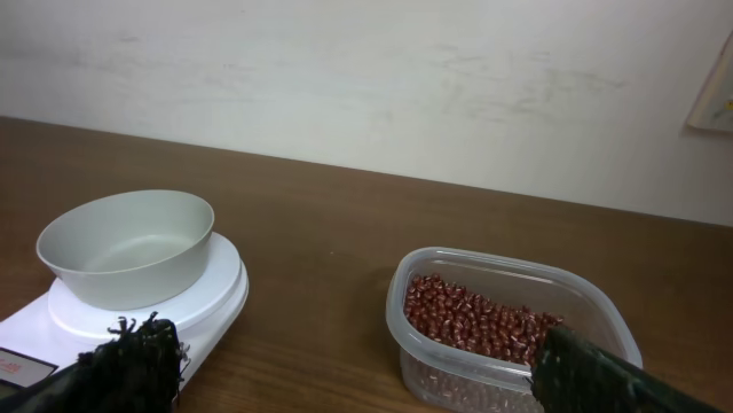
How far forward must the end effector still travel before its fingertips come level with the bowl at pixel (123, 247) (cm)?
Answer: 21.4 centimeters
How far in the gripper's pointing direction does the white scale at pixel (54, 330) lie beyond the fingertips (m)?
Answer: 0.135 meters
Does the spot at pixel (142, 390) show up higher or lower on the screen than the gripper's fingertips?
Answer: Lower
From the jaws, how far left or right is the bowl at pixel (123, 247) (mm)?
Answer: 218 millimeters to the left
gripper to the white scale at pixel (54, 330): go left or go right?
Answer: Left
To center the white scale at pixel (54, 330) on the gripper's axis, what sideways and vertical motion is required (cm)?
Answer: 22.9 centimeters to the left; 12.5 centimeters down
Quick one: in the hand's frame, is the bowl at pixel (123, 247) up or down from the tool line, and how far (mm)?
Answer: 101 millimeters down
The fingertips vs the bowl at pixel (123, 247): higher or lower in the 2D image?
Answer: Lower
